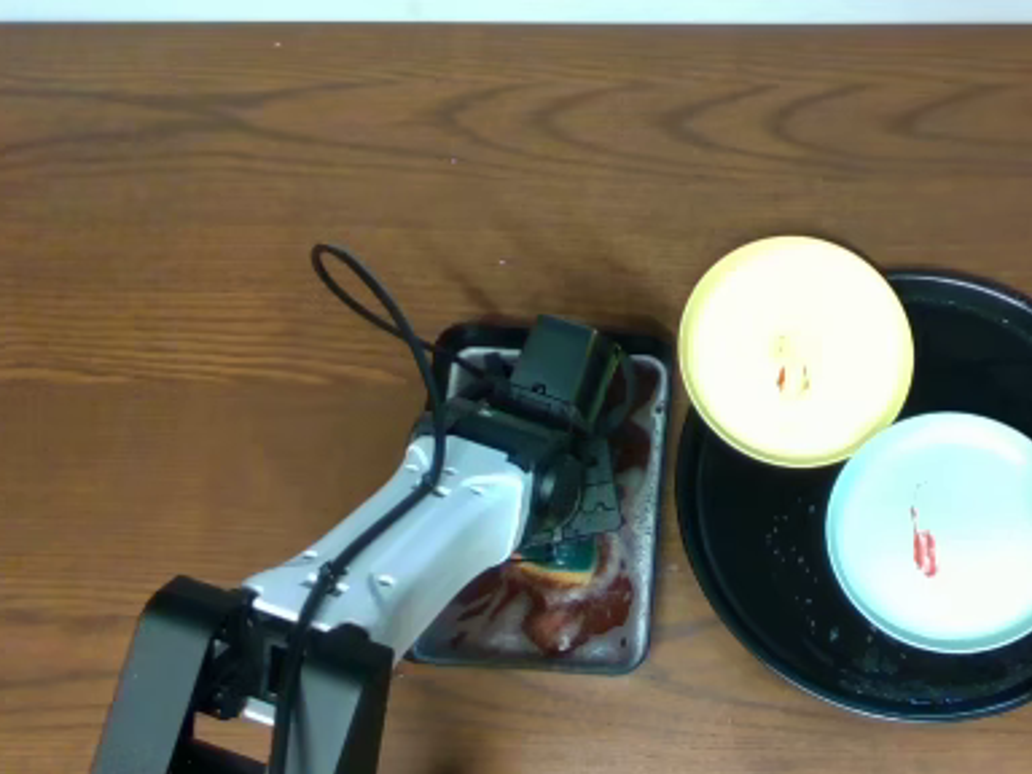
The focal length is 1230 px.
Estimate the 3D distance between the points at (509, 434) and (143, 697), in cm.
24.2
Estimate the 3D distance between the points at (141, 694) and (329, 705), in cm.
7.4
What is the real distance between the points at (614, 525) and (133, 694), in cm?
40.0
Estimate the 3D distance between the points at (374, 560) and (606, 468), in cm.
31.8
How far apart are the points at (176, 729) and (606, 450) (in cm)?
41.1
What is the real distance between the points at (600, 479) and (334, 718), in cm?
39.4
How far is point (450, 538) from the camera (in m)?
0.559
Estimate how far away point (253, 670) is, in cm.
48.6
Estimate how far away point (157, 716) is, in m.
0.455
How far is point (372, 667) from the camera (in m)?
0.452
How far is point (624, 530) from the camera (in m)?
0.822
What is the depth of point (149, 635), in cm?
45.6
